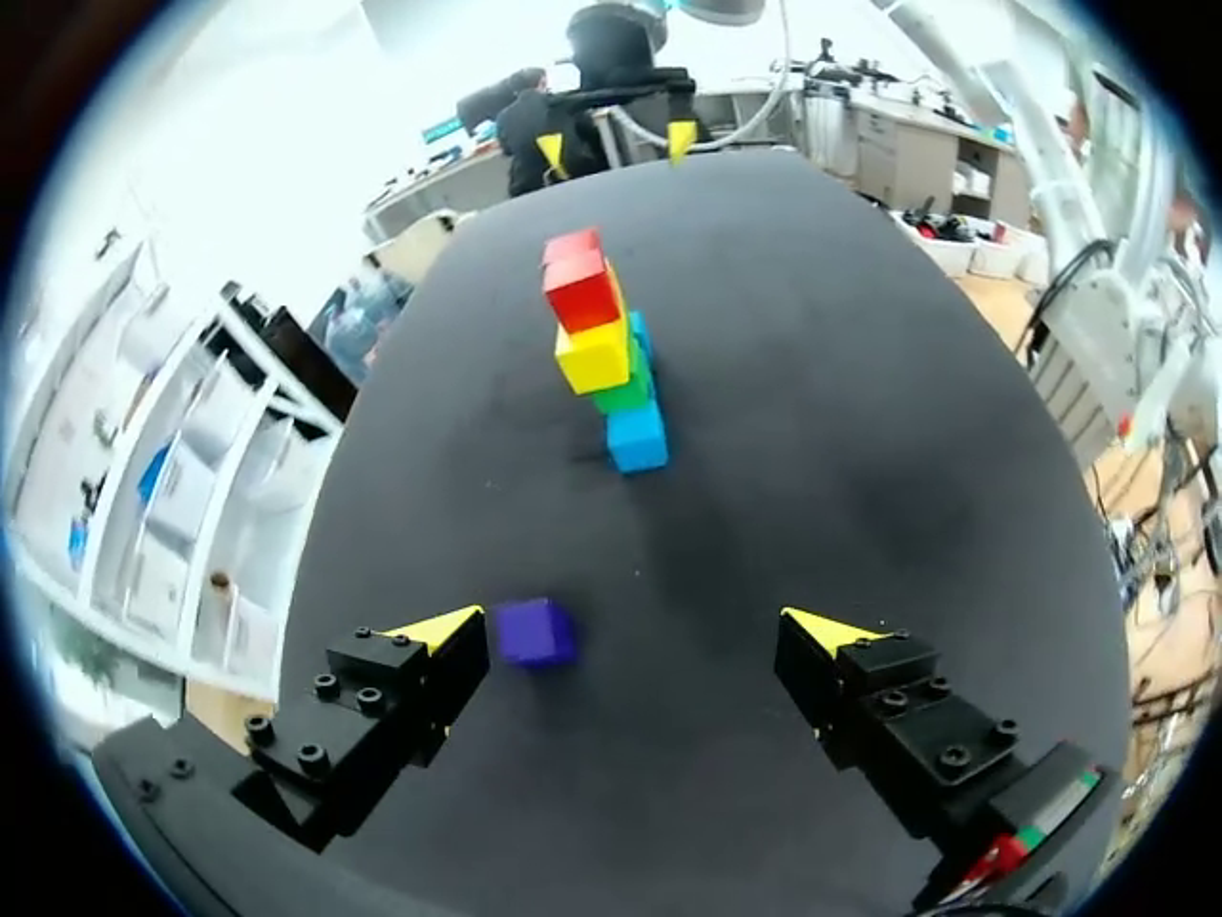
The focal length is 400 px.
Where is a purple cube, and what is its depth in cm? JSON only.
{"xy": [531, 629], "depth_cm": 18.1}
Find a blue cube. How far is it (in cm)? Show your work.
Position in the image: (634, 430)
Edges: (631, 410), (642, 470)
Apparent size = sqrt((642 - 631)**2 + (470 - 410)**2) = 61 px
True size ~ 3.7 cm
Depth = focal length * true size / apparent size = 400 * 3.7 / 61 = 24.3 cm
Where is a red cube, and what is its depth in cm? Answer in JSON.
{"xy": [579, 285], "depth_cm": 17.6}
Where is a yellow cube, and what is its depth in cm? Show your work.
Position in the image: (592, 358)
Edges: (559, 363), (628, 348)
Apparent size = sqrt((628 - 559)**2 + (363 - 348)**2) = 71 px
True size ~ 3.6 cm
Depth = focal length * true size / apparent size = 400 * 3.6 / 71 = 20.3 cm
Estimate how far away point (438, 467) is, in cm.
29.6
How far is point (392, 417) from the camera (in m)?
0.35
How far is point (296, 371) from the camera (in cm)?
134.5
